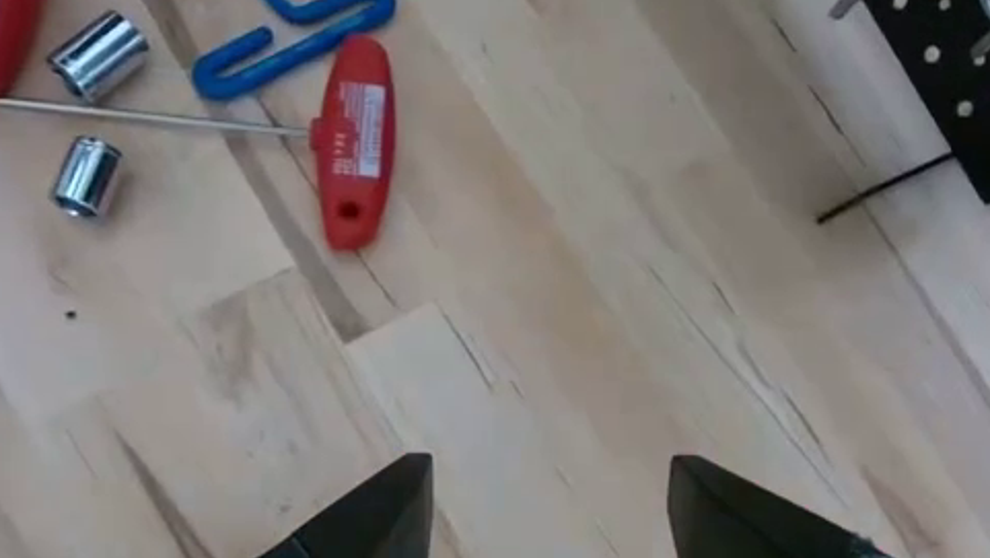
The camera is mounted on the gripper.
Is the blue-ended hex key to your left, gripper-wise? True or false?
True.
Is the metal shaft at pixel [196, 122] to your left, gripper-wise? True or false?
True.
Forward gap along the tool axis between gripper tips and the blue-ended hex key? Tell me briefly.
Something like 14 cm.
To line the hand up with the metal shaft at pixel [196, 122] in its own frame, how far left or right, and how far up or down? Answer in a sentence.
Move the gripper 11 cm to the left and 5 cm up.
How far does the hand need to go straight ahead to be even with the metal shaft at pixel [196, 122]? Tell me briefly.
Looks like 13 cm.
